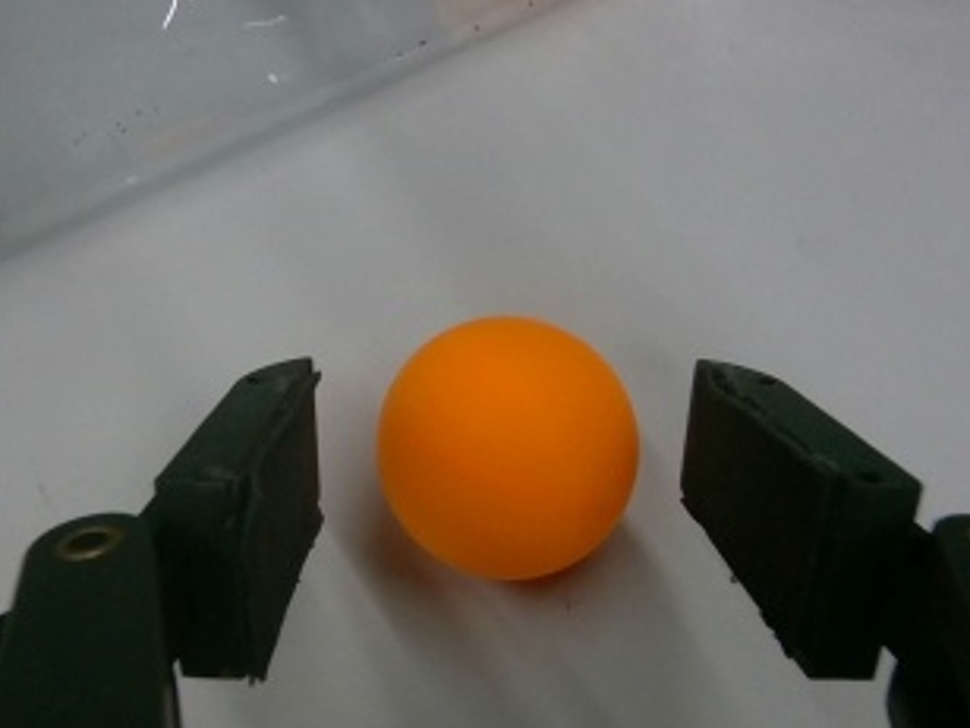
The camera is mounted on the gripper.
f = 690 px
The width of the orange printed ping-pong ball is 3.7 centimeters.
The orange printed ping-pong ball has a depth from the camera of 8.8 centimeters.
